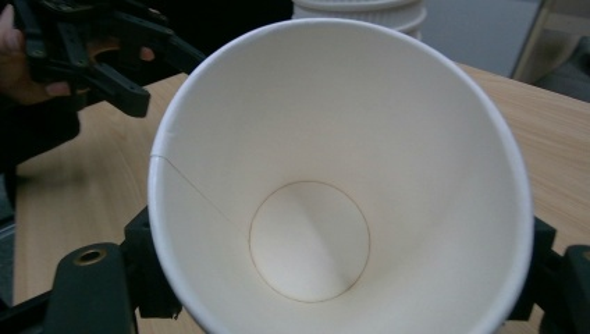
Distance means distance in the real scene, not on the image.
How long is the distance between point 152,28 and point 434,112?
258 millimetres

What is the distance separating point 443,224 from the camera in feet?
0.253

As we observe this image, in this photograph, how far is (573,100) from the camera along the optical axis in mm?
367

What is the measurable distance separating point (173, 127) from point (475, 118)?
69 mm

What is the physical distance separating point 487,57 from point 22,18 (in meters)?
1.645

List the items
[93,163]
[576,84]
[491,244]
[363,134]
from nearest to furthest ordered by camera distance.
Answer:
[491,244] < [363,134] < [93,163] < [576,84]

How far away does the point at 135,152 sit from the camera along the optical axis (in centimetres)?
37.6

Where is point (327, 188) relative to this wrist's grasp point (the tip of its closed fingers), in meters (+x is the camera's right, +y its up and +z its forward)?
(0.004, -0.002, 0.004)

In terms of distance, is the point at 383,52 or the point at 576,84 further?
the point at 576,84

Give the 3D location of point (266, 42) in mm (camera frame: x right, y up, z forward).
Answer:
(-7, 32, 77)

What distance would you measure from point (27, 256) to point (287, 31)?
32.9cm

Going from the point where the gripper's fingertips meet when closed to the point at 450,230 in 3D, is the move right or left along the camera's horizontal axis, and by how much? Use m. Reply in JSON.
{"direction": "right", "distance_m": 0.030}

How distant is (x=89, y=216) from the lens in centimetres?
30.1

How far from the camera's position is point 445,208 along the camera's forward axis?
0.078 m

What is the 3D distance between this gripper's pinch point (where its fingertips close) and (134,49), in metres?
0.239

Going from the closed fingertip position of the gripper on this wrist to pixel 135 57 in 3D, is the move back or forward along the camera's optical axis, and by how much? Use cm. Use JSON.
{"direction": "forward", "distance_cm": 15.6}

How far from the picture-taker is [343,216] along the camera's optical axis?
4.41 inches

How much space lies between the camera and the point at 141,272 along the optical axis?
65 millimetres

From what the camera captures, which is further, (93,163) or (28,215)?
(93,163)

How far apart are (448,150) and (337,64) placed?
0.037 m

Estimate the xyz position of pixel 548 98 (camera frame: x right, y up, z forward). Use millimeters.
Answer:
(320, 86, 377)

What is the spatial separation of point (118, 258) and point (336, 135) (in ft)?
0.224

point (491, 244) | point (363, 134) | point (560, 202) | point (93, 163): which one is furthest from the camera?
point (93, 163)

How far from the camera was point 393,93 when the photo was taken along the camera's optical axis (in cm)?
8.3

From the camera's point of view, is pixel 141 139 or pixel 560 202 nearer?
pixel 560 202

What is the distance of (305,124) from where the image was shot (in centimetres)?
9.7

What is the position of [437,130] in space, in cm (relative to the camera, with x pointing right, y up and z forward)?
(3.7, 1.0, 7.9)
